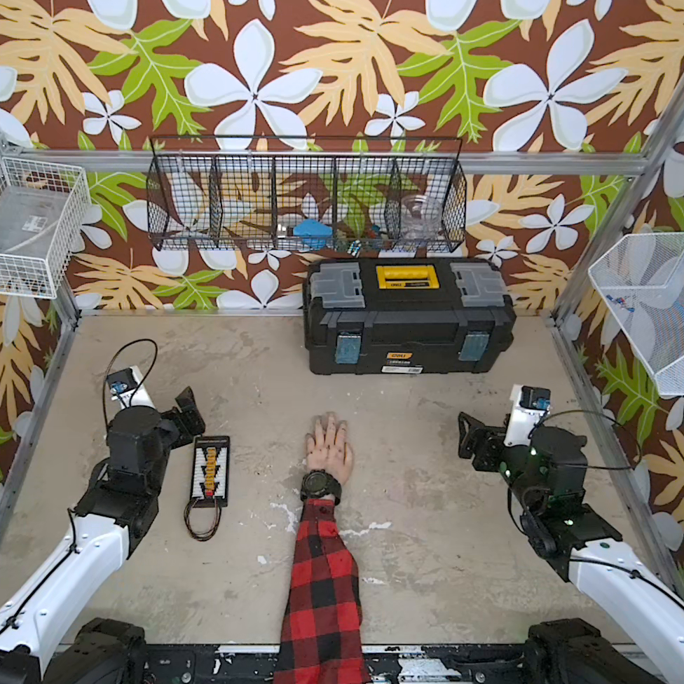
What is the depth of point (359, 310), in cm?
99.0
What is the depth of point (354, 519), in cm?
91.5
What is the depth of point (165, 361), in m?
1.141
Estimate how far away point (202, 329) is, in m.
1.207
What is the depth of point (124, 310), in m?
1.275
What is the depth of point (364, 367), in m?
1.082
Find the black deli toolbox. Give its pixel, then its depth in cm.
(362, 316), 98.7 cm
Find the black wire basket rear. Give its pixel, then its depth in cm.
(256, 192), 100.5 cm
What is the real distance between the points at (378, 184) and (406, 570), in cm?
69.6
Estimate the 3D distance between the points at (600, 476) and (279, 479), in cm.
60.7
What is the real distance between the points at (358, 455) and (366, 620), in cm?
29.4
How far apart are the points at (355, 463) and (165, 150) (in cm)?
68.3
